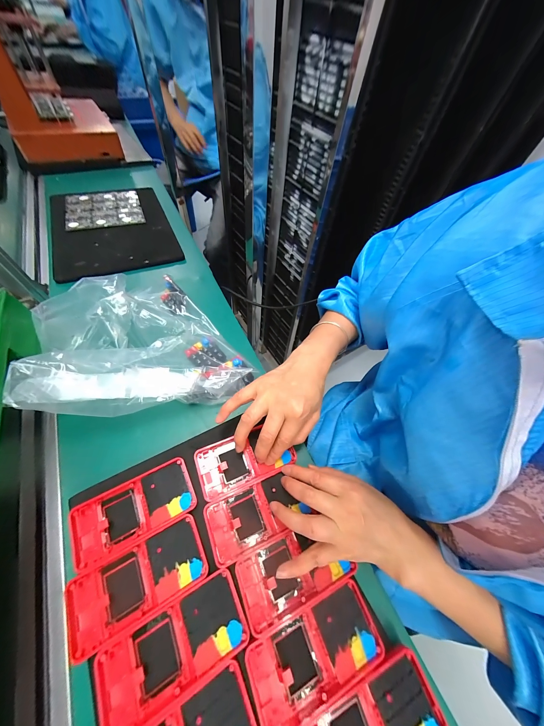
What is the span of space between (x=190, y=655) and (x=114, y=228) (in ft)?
2.458

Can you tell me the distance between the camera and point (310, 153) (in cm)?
43.7

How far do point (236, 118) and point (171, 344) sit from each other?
624 millimetres

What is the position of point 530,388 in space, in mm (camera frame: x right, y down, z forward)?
(166, 16, 148)

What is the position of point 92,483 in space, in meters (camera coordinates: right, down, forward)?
(-0.220, 0.148, 0.284)

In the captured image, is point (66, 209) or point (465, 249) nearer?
point (465, 249)

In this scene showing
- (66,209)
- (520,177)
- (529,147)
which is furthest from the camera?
(529,147)

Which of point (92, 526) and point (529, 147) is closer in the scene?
point (92, 526)

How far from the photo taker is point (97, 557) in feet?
0.780

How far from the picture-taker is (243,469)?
0.300m

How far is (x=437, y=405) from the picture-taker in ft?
0.726

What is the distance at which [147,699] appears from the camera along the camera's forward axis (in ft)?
0.649

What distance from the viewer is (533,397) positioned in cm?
15.0

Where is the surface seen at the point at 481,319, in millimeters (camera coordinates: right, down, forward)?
(172, -36, 190)

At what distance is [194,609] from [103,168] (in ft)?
3.643

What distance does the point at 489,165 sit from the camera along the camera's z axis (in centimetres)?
63.9

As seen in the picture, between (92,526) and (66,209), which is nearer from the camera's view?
(92,526)

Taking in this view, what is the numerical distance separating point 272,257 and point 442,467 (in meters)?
0.648

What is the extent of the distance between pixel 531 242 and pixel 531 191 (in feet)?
0.159

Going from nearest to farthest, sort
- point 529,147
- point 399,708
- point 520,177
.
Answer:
point 520,177 < point 399,708 < point 529,147

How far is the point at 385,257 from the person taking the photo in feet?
1.038

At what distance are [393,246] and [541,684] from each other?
44.8cm

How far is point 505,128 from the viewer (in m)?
0.562
